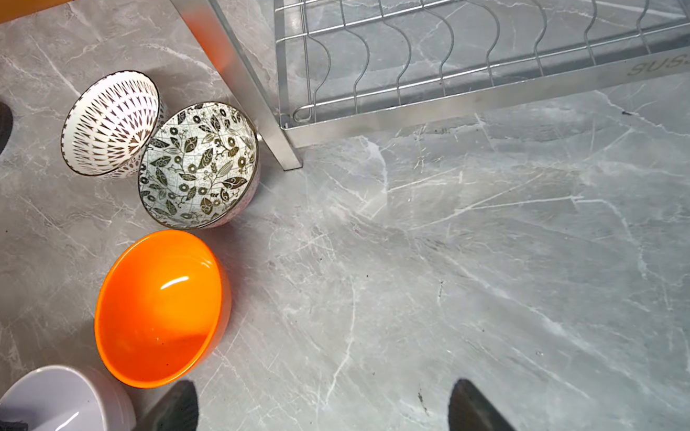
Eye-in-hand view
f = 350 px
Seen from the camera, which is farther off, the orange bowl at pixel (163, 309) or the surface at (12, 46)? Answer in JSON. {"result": "surface at (12, 46)"}
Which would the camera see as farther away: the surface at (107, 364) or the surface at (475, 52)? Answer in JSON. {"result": "surface at (475, 52)"}
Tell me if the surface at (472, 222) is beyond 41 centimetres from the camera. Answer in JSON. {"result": false}
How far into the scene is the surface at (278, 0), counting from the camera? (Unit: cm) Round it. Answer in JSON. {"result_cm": 41}
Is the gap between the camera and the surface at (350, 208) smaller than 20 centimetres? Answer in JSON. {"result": false}
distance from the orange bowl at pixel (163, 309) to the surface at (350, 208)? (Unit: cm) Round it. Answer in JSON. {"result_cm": 19}
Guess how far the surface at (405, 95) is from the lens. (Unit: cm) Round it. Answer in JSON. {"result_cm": 35}
